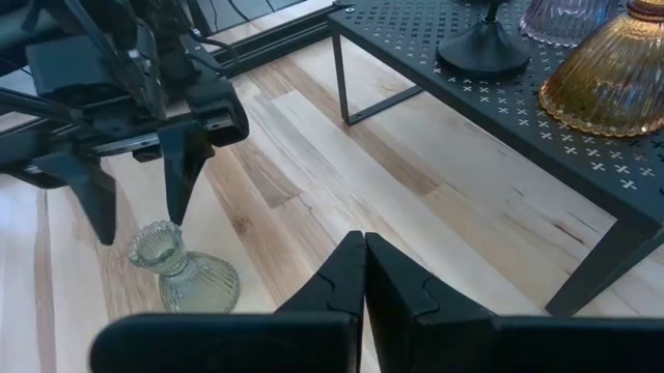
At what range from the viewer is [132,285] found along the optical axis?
1.055 ft

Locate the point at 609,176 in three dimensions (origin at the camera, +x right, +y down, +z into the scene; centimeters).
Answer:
(14.6, -0.6, 17.7)

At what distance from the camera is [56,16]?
224 millimetres

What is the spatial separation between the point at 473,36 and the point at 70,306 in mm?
419

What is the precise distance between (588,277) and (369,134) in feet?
0.887

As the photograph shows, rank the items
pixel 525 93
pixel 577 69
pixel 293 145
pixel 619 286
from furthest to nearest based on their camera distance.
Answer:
pixel 293 145 → pixel 619 286 → pixel 525 93 → pixel 577 69

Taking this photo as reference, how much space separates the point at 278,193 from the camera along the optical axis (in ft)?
1.236

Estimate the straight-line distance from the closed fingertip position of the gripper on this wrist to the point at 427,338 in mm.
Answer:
57

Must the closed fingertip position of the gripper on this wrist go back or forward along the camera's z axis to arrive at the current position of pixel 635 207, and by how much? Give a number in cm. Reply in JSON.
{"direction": "forward", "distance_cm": 5.4}

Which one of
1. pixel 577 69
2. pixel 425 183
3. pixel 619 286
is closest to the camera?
pixel 577 69

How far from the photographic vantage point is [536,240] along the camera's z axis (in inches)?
11.95

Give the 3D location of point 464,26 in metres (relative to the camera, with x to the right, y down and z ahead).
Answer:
(0.117, -0.144, 0.298)

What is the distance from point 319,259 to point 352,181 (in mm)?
100

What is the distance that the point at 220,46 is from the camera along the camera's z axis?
0.564 metres

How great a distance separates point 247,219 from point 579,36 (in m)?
0.332

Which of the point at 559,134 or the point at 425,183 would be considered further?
the point at 425,183

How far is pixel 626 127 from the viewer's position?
0.191 metres

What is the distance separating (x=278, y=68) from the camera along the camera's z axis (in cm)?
55.0

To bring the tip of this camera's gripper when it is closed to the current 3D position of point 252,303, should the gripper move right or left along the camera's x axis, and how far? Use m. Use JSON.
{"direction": "left", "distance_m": 0.080}

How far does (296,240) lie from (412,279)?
0.881 ft

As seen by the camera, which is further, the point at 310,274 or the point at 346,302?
the point at 310,274

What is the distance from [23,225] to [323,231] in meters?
0.353

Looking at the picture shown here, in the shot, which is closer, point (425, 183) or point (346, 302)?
point (346, 302)

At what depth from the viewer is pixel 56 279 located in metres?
0.336

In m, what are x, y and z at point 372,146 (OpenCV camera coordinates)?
(0.049, -0.051, 0.407)

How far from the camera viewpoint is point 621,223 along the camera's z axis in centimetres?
17.2

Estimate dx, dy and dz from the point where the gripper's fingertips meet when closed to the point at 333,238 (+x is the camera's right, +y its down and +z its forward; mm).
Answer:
(-10, 30, 221)
